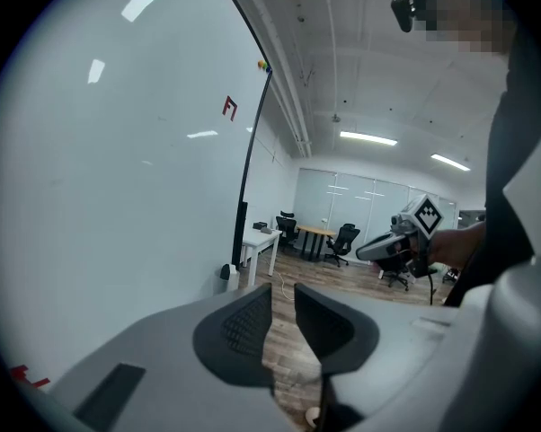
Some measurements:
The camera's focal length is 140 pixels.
### Depth estimate for pixel (385, 149), please. Report lengths in feet. Answer in JSON.
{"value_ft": 10.2}

### Estimate how far from the lens pixel (317, 215) is. Report lengths in feet. Answer in JSON.
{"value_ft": 12.4}

### How far is pixel (205, 137) from where the picture was taken, in feet? Answer in JSON.
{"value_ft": 0.9}

### how far away is pixel (172, 279) from the camera in this shot
Report lengths in feet. Answer in JSON.
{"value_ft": 0.8}

